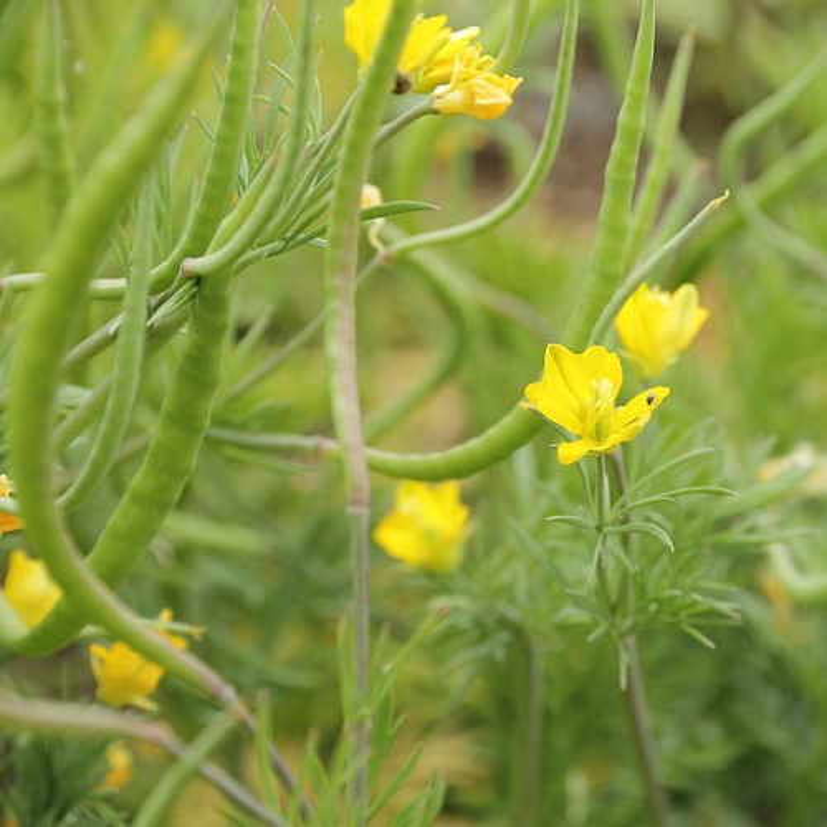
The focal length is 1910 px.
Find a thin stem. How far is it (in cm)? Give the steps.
Position in the image: (650, 268)
Opposite edges: (589, 339), (725, 192)
Apparent size = sqrt((725 - 589)^2 + (339 - 192)^2) = 200 px
Actual size: about 2.9 cm
Depth = focal length * actual size / apparent size = 1910 * 2.9 / 200 = 27.7 cm
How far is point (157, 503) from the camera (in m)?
0.263
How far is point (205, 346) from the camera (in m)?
0.261
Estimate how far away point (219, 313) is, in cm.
26.1
